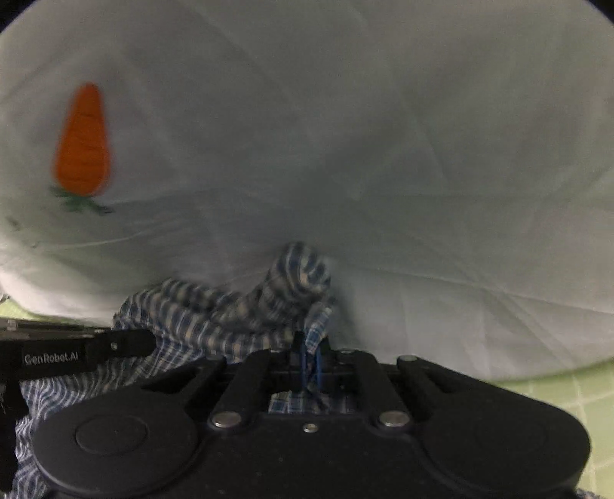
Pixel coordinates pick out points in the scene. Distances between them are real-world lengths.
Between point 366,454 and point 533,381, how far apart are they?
18.4 centimetres

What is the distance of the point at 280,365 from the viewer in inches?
3.78

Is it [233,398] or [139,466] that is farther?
[233,398]

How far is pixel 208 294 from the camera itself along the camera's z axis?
7.67 inches

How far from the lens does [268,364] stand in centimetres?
9.0

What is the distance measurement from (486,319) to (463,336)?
0.02 meters

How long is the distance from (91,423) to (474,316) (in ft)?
0.58

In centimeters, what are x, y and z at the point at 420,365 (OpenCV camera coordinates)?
(3.4, 3.2, 8.3)

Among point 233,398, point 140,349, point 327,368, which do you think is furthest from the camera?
point 140,349

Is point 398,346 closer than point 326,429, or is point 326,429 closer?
point 326,429

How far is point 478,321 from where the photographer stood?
148 millimetres

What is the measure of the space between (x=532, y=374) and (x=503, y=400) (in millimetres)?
153

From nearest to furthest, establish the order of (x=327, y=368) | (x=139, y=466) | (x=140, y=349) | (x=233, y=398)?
(x=139, y=466), (x=233, y=398), (x=327, y=368), (x=140, y=349)

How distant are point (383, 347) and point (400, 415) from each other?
0.405 ft

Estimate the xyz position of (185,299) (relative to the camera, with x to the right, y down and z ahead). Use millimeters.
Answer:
(-94, 24, 195)

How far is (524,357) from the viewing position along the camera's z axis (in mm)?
159

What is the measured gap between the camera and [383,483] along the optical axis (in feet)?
0.12

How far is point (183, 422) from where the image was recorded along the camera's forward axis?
5.1 cm

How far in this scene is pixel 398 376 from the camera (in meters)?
0.08

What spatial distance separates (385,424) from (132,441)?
54mm

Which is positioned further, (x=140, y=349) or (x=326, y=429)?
(x=140, y=349)

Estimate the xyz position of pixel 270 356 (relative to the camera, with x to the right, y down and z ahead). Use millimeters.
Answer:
(-15, 32, 96)

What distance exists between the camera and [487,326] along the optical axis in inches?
5.83
